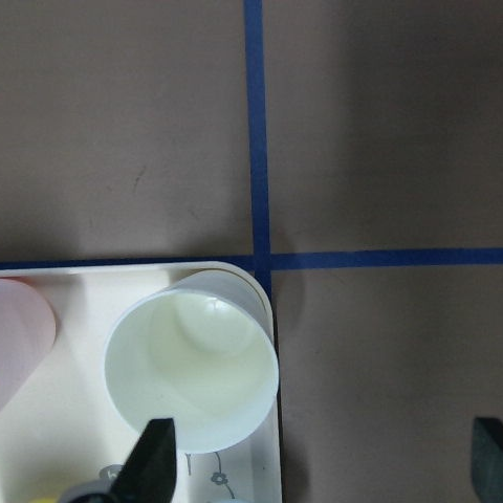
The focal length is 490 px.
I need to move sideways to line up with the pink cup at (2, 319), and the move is 15.4 centimeters left.
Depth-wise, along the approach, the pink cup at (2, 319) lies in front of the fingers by 7.9 centimeters.
